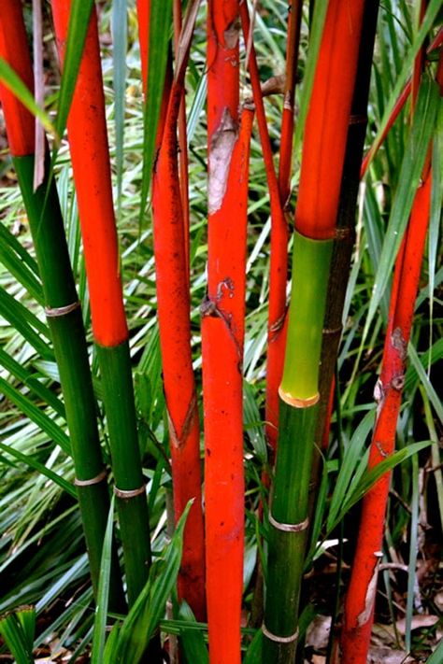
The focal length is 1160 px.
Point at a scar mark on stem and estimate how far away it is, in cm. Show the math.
Pixel: (221, 160)
Opposite edges: (211, 214), (228, 108)
Apparent span = sqrt((228 - 211)^2 + (214 - 108)^2) = 107 px
Actual span ≈ 10.5 cm
Depth = focal length * actual span / apparent span = 1160 * 10.5 / 107 = 113.8 cm
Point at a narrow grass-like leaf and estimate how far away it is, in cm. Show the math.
Pixel: (405, 188)
Opposite edges: (364, 337), (433, 83)
Apparent span = sqrt((433 - 364)^2 + (337 - 83)^2) = 263 px
Actual span ≈ 26.5 cm
Depth = focal length * actual span / apparent span = 1160 * 26.5 / 263 = 116.9 cm
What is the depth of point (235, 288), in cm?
119.0
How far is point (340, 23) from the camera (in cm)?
105.5
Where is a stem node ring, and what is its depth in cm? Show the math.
Pixel: (289, 525)
Opposite edges: (269, 522), (307, 527)
Apparent span = sqrt((307 - 269)^2 + (527 - 522)^2) = 38 px
Actual span ≈ 4.2 cm
Depth = focal length * actual span / apparent span = 1160 * 4.2 / 38 = 128.2 cm
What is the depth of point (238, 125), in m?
1.127
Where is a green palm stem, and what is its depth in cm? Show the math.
Pixel: (107, 299)
Opposite edges: (64, 0), (153, 658)
Apparent span = sqrt((153 - 64)^2 + (658 - 0)^2) = 664 px
Actual span ≈ 73.8 cm
Depth = focal length * actual span / apparent span = 1160 * 73.8 / 664 = 128.9 cm
